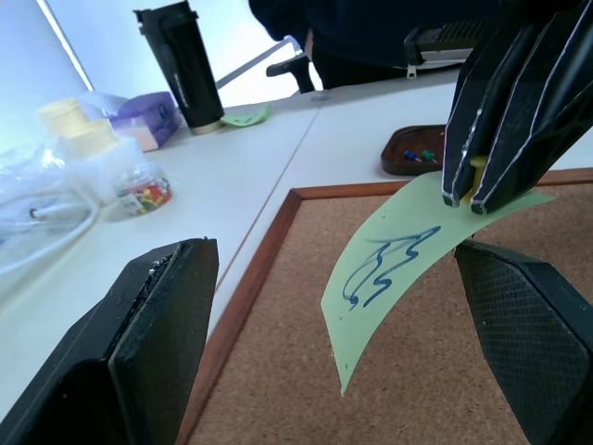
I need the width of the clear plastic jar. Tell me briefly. Around 5.8 cm, I'd say.
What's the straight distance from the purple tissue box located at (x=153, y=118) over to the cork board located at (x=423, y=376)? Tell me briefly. Roughly 58.7 cm.
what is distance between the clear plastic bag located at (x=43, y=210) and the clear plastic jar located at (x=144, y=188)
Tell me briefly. Approximately 10.3 cm.
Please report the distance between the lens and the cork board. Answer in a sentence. I'd say 17.4 cm.
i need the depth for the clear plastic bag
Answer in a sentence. It's roughly 38.3 cm from the lens.
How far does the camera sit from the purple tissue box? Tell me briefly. About 61.1 cm.
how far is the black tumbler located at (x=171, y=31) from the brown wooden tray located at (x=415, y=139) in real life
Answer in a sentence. It comes to 39.4 cm.
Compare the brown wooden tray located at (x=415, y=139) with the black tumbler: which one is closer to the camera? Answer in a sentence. The brown wooden tray is in front.
